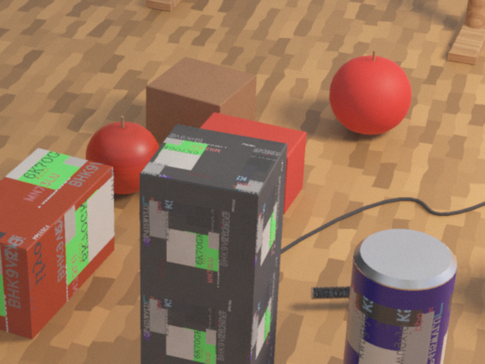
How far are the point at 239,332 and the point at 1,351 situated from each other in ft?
0.741

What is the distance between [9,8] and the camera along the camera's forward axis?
4.686 feet

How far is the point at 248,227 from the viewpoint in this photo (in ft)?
2.380

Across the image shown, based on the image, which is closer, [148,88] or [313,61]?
[148,88]

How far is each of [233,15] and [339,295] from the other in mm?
550

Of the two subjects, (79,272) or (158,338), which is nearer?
(158,338)

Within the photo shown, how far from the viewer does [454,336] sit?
0.944m

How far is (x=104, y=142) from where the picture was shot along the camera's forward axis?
1068 mm

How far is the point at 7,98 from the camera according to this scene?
1.242 m

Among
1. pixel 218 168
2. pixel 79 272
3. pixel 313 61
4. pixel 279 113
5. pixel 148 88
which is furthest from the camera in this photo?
pixel 313 61

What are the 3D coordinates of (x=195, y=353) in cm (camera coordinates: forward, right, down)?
(78.2, -2.8, 10.4)

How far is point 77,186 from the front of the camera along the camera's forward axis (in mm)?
957

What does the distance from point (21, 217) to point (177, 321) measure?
0.196 metres

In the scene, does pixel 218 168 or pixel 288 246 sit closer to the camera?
pixel 218 168

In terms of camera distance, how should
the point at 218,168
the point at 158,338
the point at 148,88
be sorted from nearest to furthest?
the point at 218,168 < the point at 158,338 < the point at 148,88

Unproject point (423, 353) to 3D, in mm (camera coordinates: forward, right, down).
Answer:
(820, 116, 110)

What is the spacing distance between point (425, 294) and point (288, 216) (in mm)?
296

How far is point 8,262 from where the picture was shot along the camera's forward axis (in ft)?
2.934

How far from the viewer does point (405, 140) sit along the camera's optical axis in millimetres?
1199

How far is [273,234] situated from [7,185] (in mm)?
266

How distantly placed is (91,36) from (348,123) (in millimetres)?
338

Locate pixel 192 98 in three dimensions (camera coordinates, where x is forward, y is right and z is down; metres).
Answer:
(1.137, -0.045, -0.074)

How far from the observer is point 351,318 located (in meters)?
0.832
